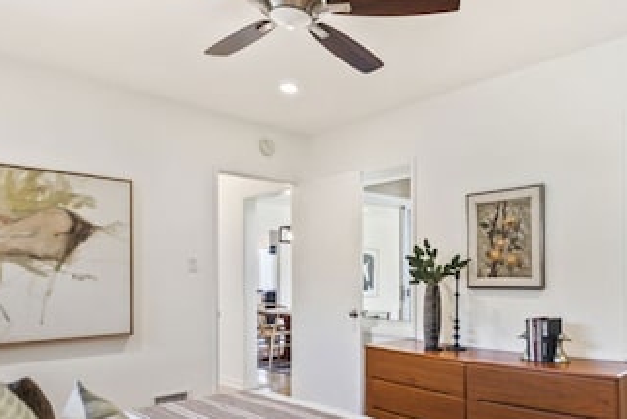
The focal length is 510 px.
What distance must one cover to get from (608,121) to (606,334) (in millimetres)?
1230

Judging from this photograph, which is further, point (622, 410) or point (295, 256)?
point (295, 256)

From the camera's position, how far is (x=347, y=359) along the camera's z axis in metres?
4.13

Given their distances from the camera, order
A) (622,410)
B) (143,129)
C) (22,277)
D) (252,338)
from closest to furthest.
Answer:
(622,410)
(22,277)
(143,129)
(252,338)

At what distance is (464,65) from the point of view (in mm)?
3281

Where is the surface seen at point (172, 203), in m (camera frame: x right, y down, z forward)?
(-1.01, -0.01, 4.02)

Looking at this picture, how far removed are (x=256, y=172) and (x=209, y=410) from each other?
256 cm

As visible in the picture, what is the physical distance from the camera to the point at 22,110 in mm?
3526

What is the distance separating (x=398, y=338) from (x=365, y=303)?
429 mm

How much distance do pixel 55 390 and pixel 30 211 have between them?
1144 mm

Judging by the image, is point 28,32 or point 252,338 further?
point 252,338

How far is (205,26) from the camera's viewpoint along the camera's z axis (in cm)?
293

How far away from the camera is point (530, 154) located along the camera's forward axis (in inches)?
126

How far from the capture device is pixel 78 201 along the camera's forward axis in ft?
11.8

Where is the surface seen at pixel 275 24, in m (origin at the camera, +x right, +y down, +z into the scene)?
(-0.13, -0.76, 2.31)

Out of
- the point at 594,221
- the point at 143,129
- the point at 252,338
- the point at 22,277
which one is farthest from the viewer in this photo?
the point at 252,338

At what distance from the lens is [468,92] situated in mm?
3625

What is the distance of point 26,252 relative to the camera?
3.36 m

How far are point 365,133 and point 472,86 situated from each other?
3.48ft

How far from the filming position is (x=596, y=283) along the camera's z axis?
9.03 ft

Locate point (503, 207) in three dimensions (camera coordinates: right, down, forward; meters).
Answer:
(1.28, -0.01, 3.28)

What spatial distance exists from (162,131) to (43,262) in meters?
1.24
